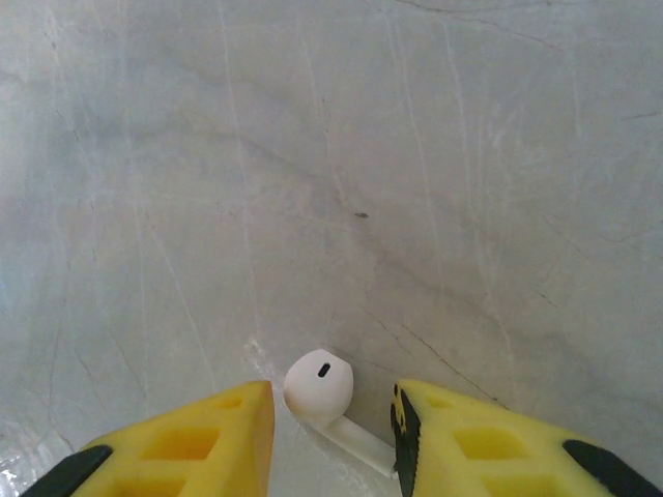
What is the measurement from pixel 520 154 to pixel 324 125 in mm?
44

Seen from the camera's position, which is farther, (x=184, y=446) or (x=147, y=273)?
(x=147, y=273)

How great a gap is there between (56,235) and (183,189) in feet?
0.180

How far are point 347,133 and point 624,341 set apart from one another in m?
0.072

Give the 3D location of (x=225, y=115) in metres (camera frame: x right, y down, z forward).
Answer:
(-0.027, -0.036, 0.109)

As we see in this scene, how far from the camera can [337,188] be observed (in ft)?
0.321

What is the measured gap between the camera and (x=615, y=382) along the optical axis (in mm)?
78

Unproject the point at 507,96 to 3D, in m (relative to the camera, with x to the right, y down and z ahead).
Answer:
(0.037, -0.032, 0.084)

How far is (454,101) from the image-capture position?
3.45 inches

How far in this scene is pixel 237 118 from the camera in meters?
0.108

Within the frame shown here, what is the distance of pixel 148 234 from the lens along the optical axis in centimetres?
12.0

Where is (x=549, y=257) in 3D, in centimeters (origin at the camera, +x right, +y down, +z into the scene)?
(4.5, 0.1, 8.1)

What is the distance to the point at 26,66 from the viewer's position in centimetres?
13.9

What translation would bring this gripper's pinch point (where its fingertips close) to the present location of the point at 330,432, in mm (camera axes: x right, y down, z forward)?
(0, 9, 5)

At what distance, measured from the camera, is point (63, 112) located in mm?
132

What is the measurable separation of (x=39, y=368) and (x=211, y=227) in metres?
0.087

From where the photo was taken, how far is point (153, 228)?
119mm

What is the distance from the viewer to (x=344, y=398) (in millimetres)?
92

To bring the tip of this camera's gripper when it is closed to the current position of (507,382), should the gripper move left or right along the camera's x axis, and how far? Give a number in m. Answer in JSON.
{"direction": "right", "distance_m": 0.036}

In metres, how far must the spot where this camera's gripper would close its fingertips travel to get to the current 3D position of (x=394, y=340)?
0.020

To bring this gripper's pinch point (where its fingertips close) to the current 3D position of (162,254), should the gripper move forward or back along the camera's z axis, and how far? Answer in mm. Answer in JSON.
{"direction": "forward", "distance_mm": 25}

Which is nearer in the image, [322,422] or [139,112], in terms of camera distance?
[322,422]

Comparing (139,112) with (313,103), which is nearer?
(313,103)

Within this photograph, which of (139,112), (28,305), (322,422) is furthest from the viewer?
(28,305)

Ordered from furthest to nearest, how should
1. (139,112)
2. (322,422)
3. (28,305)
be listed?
(28,305), (139,112), (322,422)

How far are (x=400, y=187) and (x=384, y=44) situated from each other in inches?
1.31

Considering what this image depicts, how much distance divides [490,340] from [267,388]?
0.048 m
